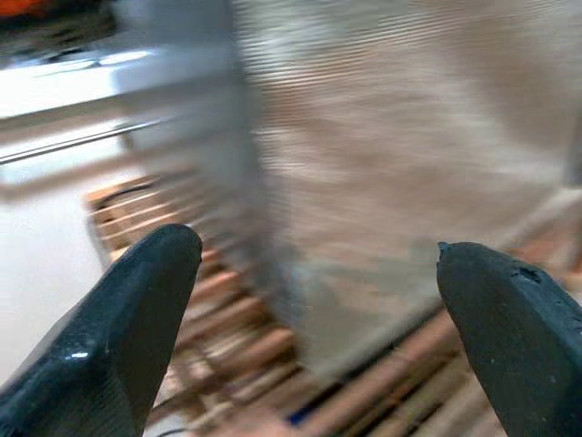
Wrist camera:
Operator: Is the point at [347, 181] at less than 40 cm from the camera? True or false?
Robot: True
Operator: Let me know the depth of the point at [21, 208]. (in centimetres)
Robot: Around 53.0 cm.
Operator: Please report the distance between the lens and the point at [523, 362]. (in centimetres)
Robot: The camera is 6.9 cm from the point at [523, 362].
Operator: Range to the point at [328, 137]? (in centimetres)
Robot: Roughly 17.9 cm from the viewpoint.
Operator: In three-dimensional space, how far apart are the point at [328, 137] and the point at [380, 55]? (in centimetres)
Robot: That's roughly 4.7 cm.
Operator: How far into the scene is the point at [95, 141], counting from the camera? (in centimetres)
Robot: About 55.3 cm.
